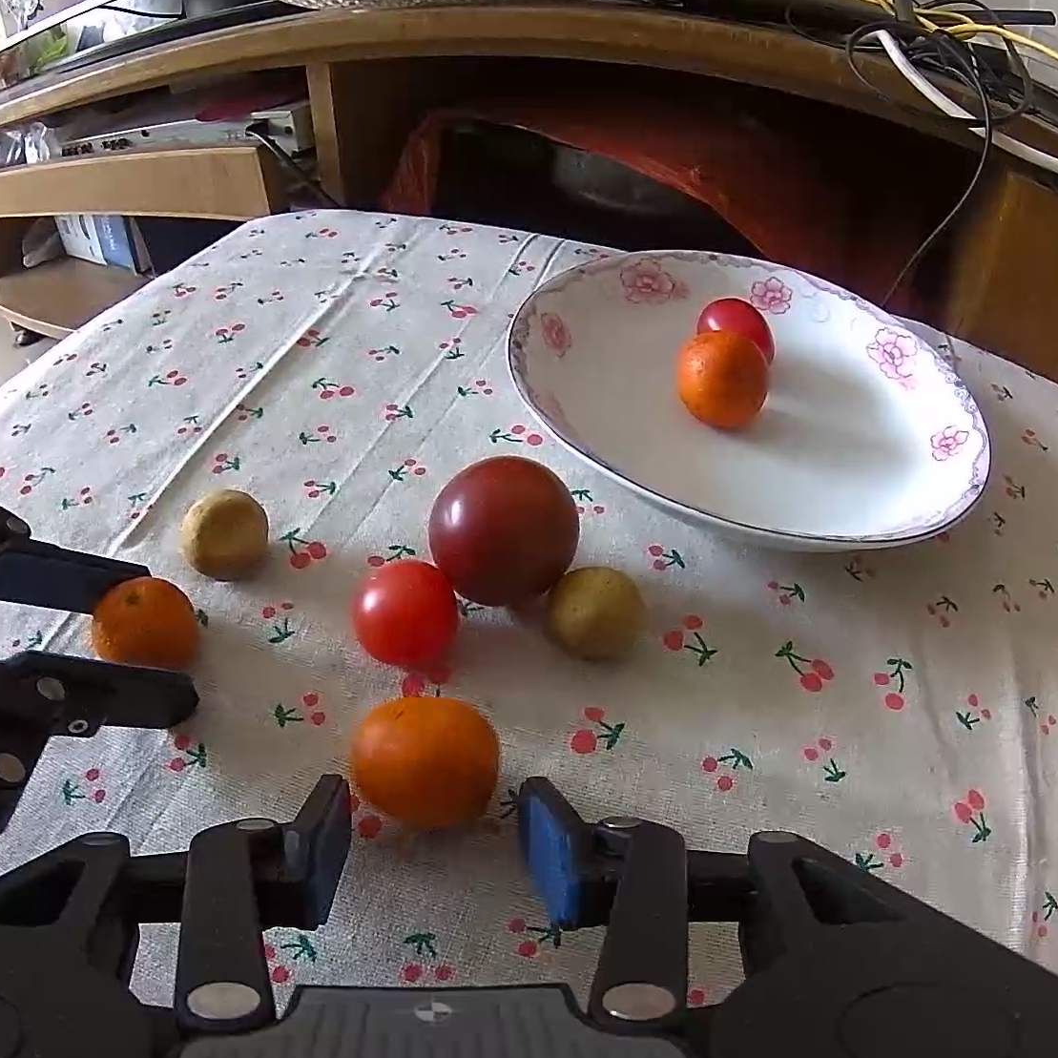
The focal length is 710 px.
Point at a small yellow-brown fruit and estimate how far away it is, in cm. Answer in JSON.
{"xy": [223, 537], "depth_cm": 20.7}
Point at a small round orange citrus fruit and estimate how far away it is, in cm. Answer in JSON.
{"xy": [420, 757], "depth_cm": 14.1}
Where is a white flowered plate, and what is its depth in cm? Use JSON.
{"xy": [864, 446], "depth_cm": 23.1}
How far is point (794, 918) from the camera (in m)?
0.065
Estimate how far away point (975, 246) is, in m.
0.260
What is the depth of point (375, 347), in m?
0.294
